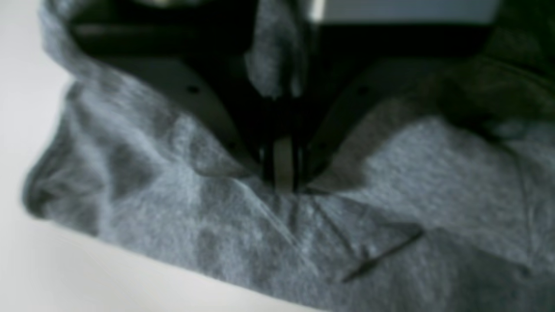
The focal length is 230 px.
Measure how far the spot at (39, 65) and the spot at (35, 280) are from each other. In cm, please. 19.1cm or so.
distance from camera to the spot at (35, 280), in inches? Approximately 8.1in.
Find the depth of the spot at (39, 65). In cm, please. Around 19.6cm.
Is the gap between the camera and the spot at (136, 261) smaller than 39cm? yes
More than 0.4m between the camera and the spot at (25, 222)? no
